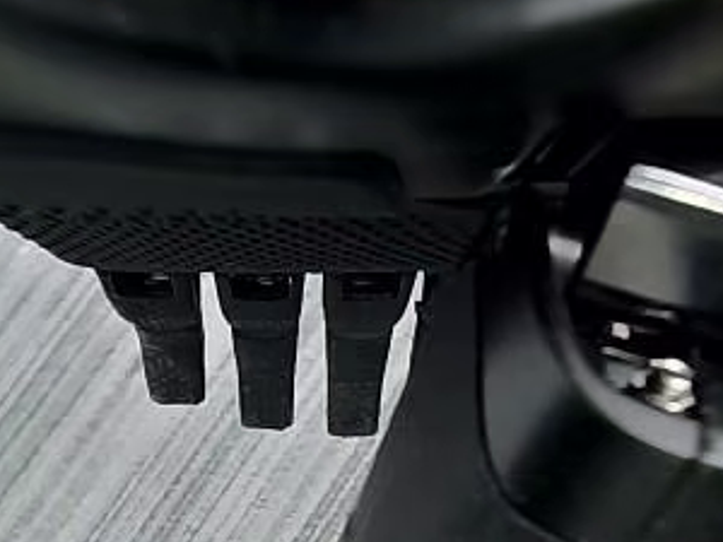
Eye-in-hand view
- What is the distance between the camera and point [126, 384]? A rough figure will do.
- Around 63 centimetres.
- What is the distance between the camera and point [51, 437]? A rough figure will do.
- Around 61 centimetres.
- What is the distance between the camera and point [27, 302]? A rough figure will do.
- Around 66 centimetres.
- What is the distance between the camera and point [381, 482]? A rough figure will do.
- Around 8 centimetres.
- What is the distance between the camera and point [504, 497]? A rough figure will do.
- Around 6 centimetres.
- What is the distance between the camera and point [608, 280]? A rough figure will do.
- Around 6 centimetres.
